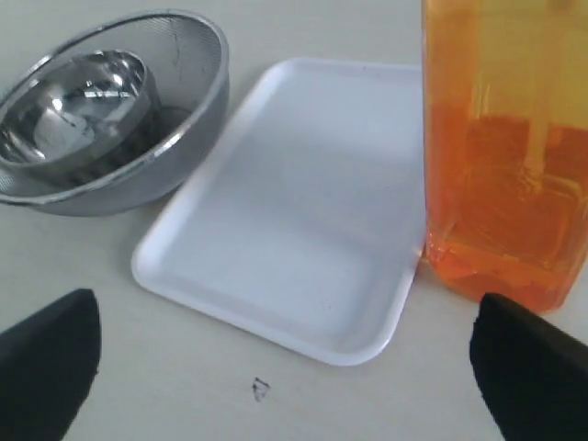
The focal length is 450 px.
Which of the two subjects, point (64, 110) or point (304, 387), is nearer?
point (304, 387)

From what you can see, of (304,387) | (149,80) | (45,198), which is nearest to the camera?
(304,387)

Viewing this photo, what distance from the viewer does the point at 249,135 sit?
0.405 metres

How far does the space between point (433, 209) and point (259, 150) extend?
20.2cm

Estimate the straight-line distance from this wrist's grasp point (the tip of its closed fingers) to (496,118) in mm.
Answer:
102

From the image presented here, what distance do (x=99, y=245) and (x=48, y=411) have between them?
289 millimetres

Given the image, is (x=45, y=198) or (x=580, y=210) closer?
(x=580, y=210)

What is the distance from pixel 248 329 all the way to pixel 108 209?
0.437 ft

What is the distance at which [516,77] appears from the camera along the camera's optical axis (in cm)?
14.3

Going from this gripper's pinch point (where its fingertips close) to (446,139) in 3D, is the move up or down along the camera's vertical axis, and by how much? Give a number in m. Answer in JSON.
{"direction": "up", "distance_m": 0.056}

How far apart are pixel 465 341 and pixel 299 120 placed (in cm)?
22.9

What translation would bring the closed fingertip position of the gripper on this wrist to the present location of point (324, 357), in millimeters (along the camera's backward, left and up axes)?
(-139, -19, -57)

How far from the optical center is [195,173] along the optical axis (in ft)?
1.252

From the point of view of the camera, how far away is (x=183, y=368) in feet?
0.930

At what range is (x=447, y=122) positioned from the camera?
17.0cm

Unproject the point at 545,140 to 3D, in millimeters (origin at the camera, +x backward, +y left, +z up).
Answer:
(-157, -87, 21)

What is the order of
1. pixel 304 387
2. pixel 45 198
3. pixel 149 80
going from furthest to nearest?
pixel 149 80 → pixel 45 198 → pixel 304 387

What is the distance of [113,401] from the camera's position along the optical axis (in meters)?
0.282

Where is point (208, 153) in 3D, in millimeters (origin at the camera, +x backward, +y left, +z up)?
(-359, 67, 38)

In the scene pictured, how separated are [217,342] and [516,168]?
204 mm

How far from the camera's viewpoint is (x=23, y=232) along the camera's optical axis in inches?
15.61

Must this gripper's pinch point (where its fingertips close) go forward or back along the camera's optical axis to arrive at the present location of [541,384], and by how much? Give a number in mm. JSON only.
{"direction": "back", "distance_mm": 29}

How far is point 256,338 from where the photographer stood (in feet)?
0.933

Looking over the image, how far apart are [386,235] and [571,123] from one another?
0.552 ft

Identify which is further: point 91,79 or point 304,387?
point 91,79

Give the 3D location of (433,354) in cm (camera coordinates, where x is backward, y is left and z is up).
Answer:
(-25.4, -7.8, -8.5)

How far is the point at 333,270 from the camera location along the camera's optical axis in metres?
0.300
